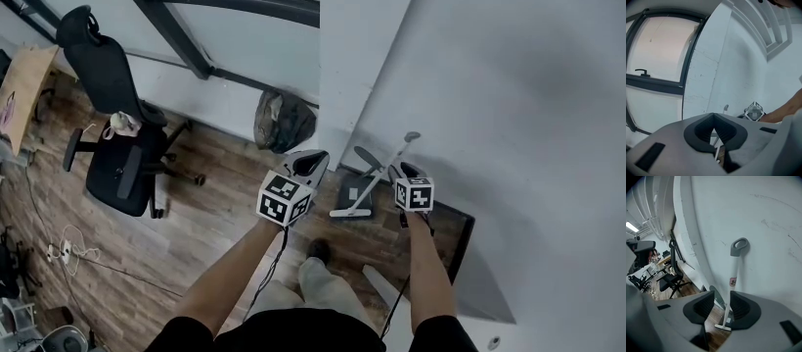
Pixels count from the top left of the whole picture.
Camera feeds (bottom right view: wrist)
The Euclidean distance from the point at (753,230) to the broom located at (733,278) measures 116 mm.
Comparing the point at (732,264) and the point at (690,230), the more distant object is the point at (690,230).
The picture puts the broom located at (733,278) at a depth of 123 mm.
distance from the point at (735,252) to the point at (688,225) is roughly 184 mm
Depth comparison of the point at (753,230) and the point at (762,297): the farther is the point at (762,297).
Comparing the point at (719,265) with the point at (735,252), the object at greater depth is the point at (719,265).
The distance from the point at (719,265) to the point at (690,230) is 170 mm.
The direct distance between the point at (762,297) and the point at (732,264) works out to 159 mm.
